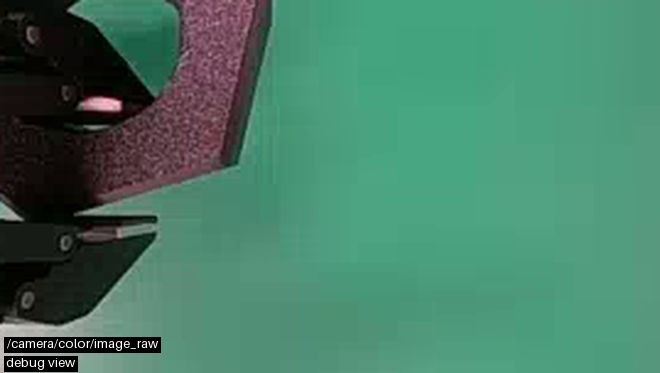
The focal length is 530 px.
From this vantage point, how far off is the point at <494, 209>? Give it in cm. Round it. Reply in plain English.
I'd say 33cm.
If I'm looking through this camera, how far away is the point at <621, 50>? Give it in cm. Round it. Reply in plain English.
Its depth is about 35cm.
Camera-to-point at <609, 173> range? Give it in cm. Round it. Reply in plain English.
Approximately 37cm.
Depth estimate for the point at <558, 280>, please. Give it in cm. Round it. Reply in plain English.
Somewhere near 36cm.
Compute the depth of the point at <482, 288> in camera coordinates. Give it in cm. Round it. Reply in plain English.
Maybe 34cm.
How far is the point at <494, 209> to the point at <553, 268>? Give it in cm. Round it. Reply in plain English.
About 7cm.
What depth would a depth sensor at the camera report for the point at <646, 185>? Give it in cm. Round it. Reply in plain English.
It's about 38cm away.
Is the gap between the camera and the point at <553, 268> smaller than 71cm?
Yes
